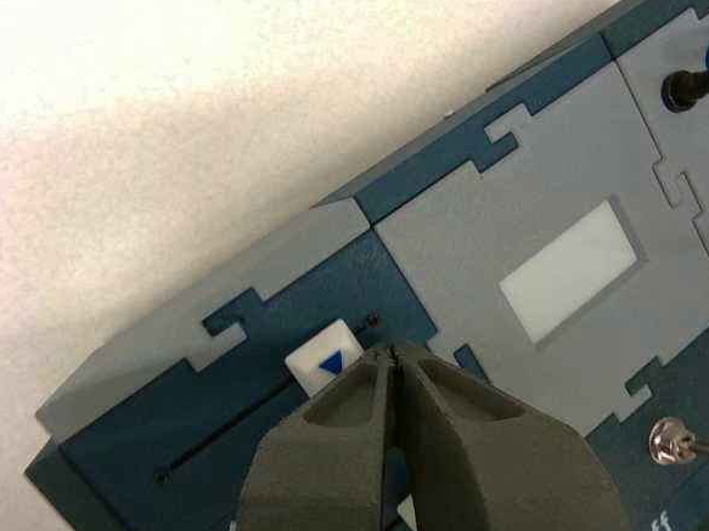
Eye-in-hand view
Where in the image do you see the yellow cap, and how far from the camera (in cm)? no yellow cap visible
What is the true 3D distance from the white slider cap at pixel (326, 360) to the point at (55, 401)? around 6.8 cm
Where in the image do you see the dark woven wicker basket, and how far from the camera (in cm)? can't see any dark woven wicker basket
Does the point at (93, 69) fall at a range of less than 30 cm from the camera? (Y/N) Y
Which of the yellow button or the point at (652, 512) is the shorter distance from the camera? not in frame
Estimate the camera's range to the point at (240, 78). around 22.2 cm
